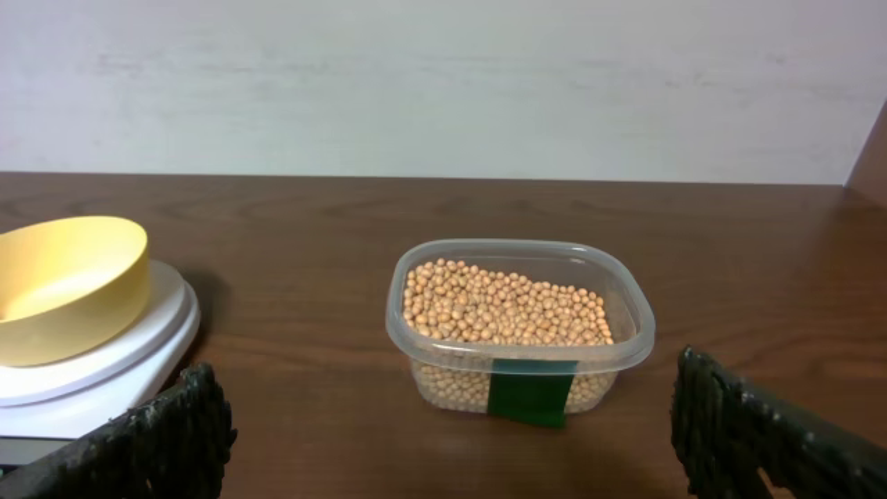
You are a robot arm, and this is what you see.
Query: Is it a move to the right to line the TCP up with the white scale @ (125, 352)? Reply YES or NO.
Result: NO
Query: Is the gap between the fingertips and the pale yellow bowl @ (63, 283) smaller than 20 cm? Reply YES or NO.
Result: NO
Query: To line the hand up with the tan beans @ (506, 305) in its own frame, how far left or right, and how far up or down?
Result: 4.5 cm to the right, then 9.3 cm down
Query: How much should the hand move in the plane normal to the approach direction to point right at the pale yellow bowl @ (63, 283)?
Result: 27.7 cm to the left, then 8.9 cm down
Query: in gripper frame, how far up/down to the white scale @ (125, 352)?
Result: 10.8 cm down
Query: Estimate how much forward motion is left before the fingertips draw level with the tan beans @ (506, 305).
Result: 19.2 cm
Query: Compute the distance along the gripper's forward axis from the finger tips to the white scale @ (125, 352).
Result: 15.7 cm
